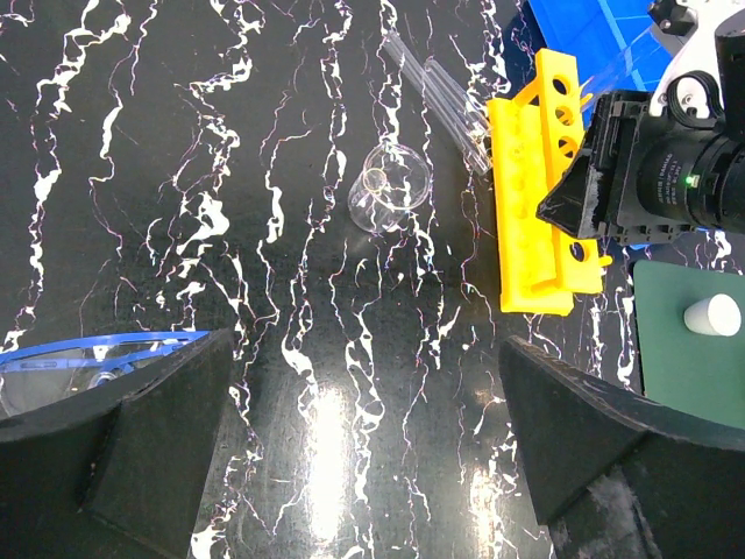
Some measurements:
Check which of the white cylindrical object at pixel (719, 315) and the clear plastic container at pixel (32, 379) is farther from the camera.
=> the white cylindrical object
